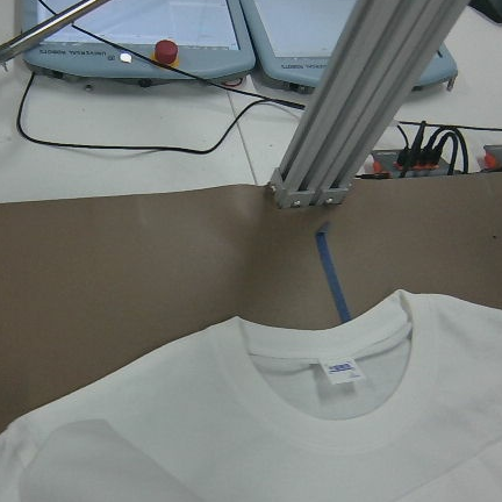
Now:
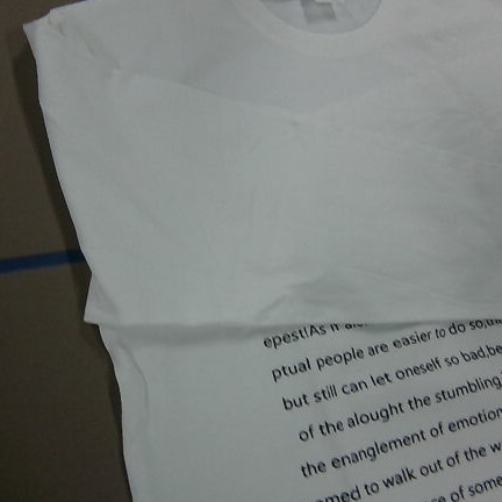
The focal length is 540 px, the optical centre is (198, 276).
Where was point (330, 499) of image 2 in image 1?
out of view
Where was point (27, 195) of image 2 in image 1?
out of view
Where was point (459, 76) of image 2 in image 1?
out of view
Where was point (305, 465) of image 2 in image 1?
out of view
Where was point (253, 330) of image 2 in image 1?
out of view
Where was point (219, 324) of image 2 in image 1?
out of view
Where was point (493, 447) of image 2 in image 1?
out of view
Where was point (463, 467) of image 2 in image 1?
out of view
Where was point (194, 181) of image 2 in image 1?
out of view
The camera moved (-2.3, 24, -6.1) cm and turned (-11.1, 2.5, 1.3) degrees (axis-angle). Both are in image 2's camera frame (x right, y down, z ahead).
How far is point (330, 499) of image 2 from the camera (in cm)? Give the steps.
In image 1: out of view, so can't triangulate
Estimated depth ~ 34.9 cm
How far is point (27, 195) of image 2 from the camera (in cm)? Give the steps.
In image 1: out of view, so can't triangulate
Estimated depth ~ 38.0 cm
